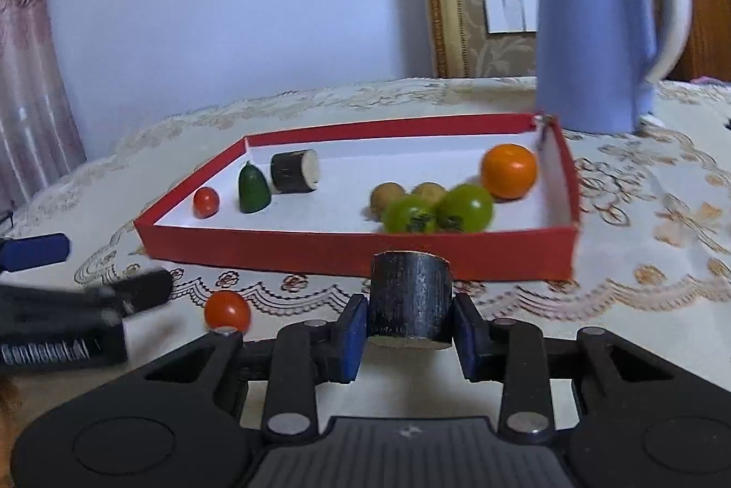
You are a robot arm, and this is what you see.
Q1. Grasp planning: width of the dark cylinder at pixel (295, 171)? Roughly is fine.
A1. 4 centimetres

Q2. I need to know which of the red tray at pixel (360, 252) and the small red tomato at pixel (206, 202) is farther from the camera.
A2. the small red tomato

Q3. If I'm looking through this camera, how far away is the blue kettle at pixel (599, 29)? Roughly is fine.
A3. 35 centimetres

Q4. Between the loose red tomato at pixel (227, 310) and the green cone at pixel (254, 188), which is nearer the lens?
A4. the loose red tomato

